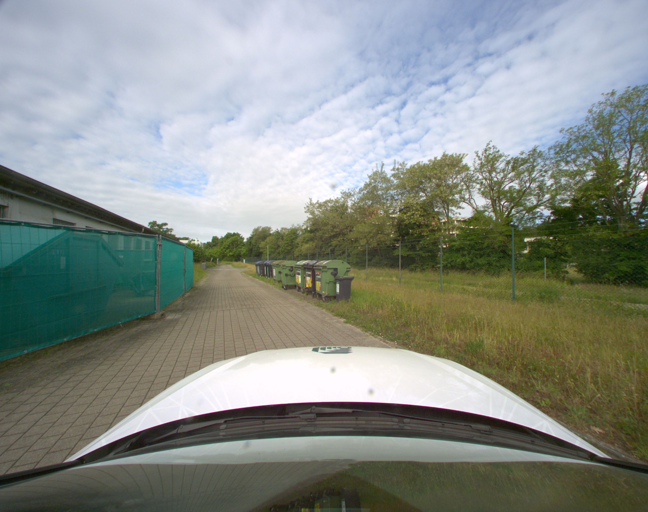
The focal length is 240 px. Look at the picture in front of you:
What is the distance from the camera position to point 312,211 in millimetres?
53202

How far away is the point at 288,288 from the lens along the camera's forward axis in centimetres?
1217

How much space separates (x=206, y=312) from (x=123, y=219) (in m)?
13.2

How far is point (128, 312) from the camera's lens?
16.9 feet

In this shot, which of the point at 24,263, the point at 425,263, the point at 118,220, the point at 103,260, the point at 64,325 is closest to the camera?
the point at 24,263

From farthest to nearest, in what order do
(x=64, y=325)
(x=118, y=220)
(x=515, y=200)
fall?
1. (x=515, y=200)
2. (x=118, y=220)
3. (x=64, y=325)

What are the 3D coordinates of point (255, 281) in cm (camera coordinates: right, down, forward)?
(-529, 188, 1746)

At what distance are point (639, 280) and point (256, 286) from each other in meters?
21.8

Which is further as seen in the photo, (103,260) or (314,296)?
(314,296)

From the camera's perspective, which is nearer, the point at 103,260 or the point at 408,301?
the point at 103,260

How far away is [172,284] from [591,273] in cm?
2359

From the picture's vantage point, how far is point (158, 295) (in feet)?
19.3

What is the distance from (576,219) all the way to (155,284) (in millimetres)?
27811

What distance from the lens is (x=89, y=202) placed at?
1101 cm

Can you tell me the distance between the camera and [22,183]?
781cm

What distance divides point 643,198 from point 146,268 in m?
21.8

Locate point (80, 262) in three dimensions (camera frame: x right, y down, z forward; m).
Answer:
(-4.14, 0.14, 4.05)

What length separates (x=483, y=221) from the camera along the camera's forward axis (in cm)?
1918

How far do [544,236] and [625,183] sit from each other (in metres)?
5.51

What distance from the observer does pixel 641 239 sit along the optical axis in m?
13.9

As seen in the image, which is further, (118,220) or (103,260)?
(118,220)

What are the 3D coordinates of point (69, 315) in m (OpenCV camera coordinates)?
(-4.20, 0.97, 3.92)

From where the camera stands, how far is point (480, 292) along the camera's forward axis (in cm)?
963
